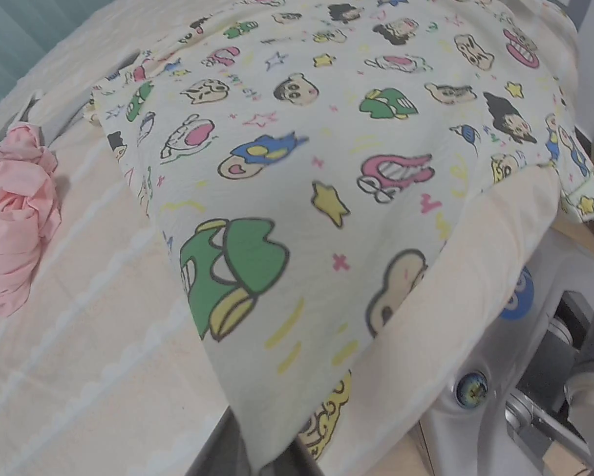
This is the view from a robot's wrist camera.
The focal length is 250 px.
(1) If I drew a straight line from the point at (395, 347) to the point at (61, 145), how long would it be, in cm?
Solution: 47.0 cm
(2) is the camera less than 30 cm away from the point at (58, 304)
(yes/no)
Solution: yes
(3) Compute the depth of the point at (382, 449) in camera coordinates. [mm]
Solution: 127 mm
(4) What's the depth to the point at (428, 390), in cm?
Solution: 14.0 cm
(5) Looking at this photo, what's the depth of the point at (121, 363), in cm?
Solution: 14.8 cm
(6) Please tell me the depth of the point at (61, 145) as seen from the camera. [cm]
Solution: 26.6 cm
